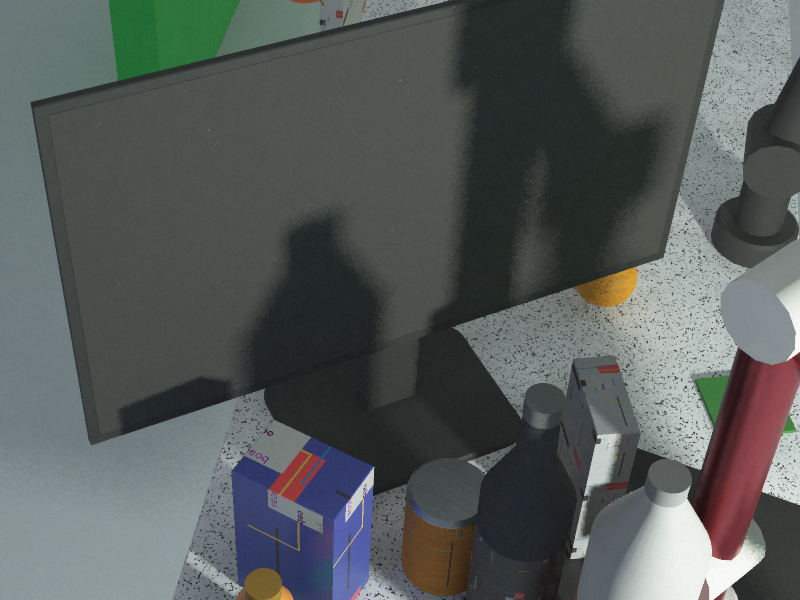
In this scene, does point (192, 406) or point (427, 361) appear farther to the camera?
point (427, 361)

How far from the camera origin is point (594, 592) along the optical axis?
105.9cm

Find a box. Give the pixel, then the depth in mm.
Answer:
(303,515), 1154 mm

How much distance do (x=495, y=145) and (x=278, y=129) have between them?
21.3 cm

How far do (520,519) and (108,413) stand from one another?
1.222 feet

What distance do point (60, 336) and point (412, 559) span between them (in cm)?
151.9

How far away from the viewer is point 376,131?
3.794 feet

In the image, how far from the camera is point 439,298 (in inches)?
52.58

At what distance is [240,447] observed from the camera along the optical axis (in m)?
1.393

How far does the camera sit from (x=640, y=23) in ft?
3.972

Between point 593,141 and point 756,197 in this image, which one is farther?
point 756,197

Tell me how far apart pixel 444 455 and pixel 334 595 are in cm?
21.9

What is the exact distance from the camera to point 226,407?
8.316ft

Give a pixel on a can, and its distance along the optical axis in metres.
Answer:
(440, 525), 1.208 metres

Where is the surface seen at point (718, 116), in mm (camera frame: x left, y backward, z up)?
(-394, -1793, 227)

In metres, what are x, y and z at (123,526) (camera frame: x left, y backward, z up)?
(0.448, -2.348, -0.367)

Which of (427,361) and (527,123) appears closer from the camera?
(527,123)

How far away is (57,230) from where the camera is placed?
1077mm

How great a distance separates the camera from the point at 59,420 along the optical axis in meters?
2.498
